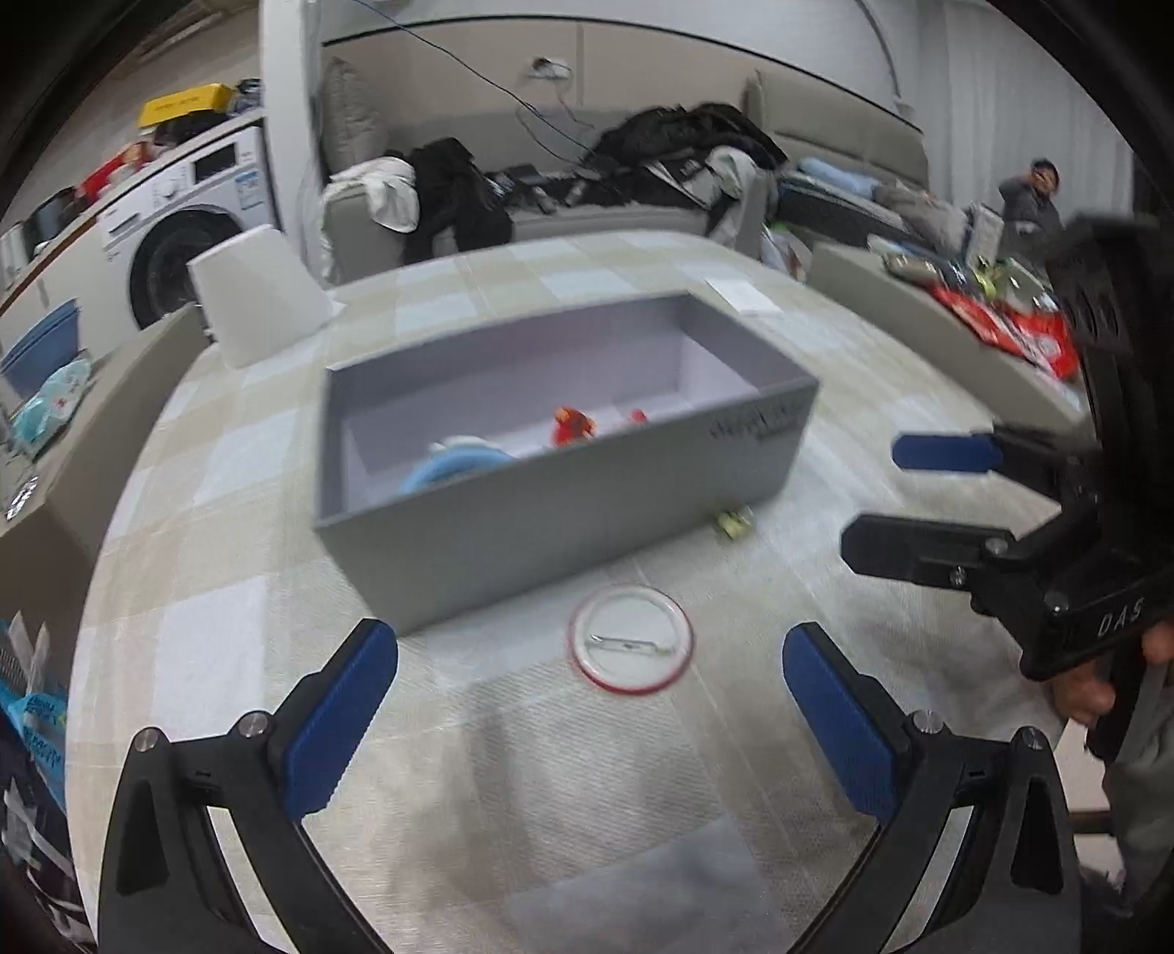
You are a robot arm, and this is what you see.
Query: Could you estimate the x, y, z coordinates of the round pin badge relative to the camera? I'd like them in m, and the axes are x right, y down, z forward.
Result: (0.015, 0.047, 0.150)
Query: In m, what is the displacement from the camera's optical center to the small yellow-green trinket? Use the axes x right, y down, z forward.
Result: (0.062, 0.009, 0.183)
